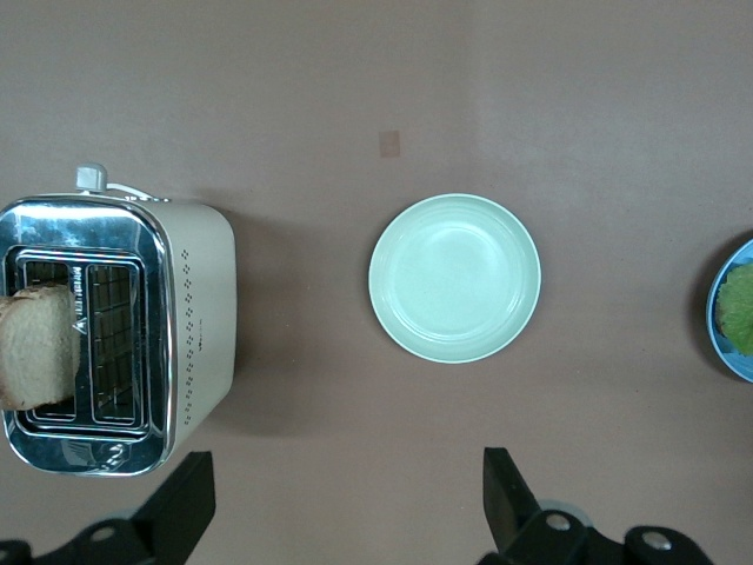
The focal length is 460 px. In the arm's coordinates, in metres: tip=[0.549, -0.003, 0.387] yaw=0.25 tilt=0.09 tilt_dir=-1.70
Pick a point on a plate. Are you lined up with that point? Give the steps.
Plate: pixel (455, 267)
Where the gripper would land: (382, 285)
Gap right in the image ~ 0.088 m
Gap up in the image ~ 0.019 m
Image right, in the arm's axes = (cos(yaw), sin(yaw)) = (cos(0.25), sin(0.25)) = (0.969, 0.247)
Image up, in the arm's axes = (-sin(yaw), cos(yaw)) = (-0.247, 0.969)
Move = gap right * image right + gap up * image up = 0.088 * (0.969, 0.247) + 0.019 * (-0.247, 0.969) = (0.081, 0.040) m
Goal = tip + move = (0.549, -0.003) + (0.081, 0.040) = (0.630, 0.037) m
Distance to move = sqrt(0.081**2 + 0.040**2) = 0.090 m
Lined up (within 0.02 m)? 0.090 >= 0.02, so no
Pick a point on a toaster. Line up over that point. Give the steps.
Toaster: pixel (145, 261)
Where the gripper would land: (382, 285)
Gap right in the image ~ -0.188 m
Gap up in the image ~ 0.051 m
Image right, in the arm's axes = (cos(yaw), sin(yaw)) = (cos(0.25), sin(0.25)) = (0.969, 0.247)
Image up, in the arm's axes = (-sin(yaw), cos(yaw)) = (-0.247, 0.969)
Move = gap right * image right + gap up * image up = -0.188 * (0.969, 0.247) + 0.051 * (-0.247, 0.969) = (-0.195, 0.003) m
Goal = tip + move = (0.549, -0.003) + (-0.195, 0.003) = (0.354, 0.000) m
Distance to move = sqrt((-0.195)**2 + 0.003**2) = 0.195 m
Already lined up (within 0.02 m)? 0.195 >= 0.02, so no
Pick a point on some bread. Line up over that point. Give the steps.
Bread: pixel (40, 344)
Where the gripper would land: (382, 285)
Gap right in the image ~ -0.277 m
Gap up in the image ~ -0.014 m
Image right, in the arm's axes = (cos(yaw), sin(yaw)) = (cos(0.25), sin(0.25)) = (0.969, 0.247)
Image up, in the arm's axes = (-sin(yaw), cos(yaw)) = (-0.247, 0.969)
Move = gap right * image right + gap up * image up = -0.277 * (0.969, 0.247) + (-0.014) * (-0.247, 0.969) = (-0.265, -0.082) m
Goal = tip + move = (0.549, -0.003) + (-0.265, -0.082) = (0.284, -0.085) m
Distance to move = sqrt((-0.265)**2 + (-0.082)**2) = 0.277 m
Already lined up (within 0.02 m)? 0.277 >= 0.02, so no
